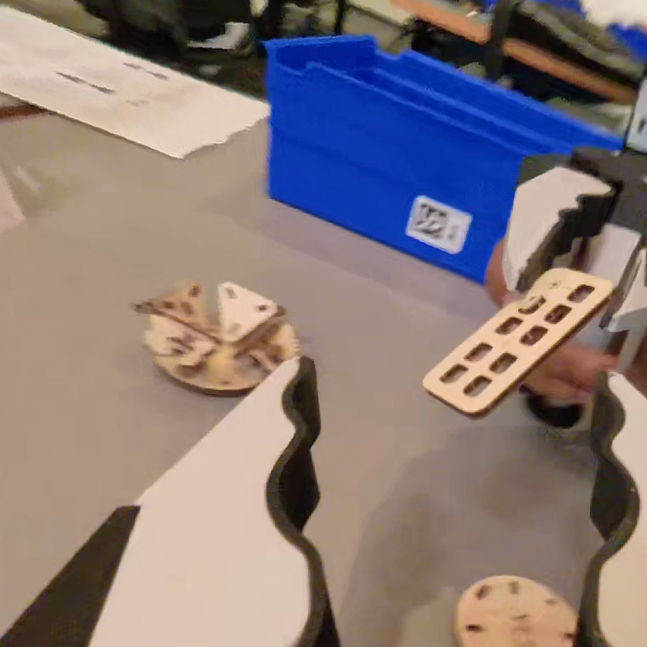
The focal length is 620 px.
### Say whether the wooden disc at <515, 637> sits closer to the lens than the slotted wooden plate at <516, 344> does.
no

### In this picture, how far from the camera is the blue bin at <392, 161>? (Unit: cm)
45.9

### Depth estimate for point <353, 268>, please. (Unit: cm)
44.9

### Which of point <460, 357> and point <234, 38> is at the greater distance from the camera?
point <234, 38>

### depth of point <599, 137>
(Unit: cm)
55.7

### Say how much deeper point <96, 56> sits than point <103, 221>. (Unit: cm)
28.6

